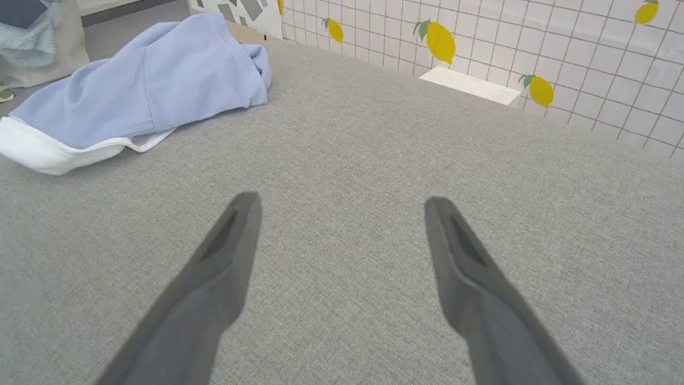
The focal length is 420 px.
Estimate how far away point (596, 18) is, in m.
0.766
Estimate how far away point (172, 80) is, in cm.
42.4
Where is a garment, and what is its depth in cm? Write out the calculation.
Position in the image: (183, 74)
Opposite edges: (109, 59), (146, 151)
Size in the image = sqrt((146 - 109)**2 + (151 - 59)**2) = 99 px
Physical size ~ 9.8 cm
Distance from the camera = focal length * physical size / size in the image = 420 * 9.8 / 99 = 41.6 cm
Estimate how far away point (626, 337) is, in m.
0.230
